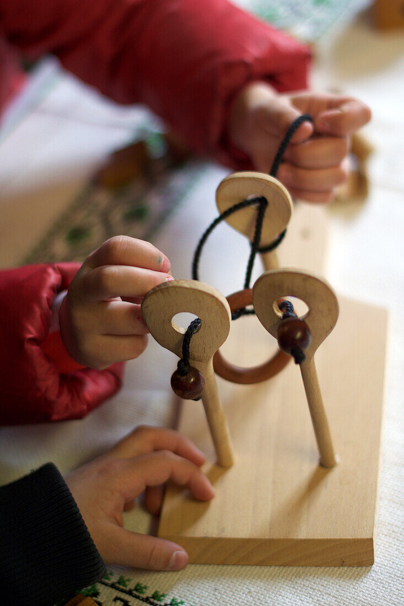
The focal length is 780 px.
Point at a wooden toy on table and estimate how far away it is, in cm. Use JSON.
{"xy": [278, 415], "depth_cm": 45.6}
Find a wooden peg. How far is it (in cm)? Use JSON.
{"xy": [318, 333], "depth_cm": 36.3}
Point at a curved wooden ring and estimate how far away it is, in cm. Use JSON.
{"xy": [253, 371], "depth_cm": 42.5}
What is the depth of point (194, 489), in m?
0.424
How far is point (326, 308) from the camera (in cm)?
35.2
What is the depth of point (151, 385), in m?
0.496
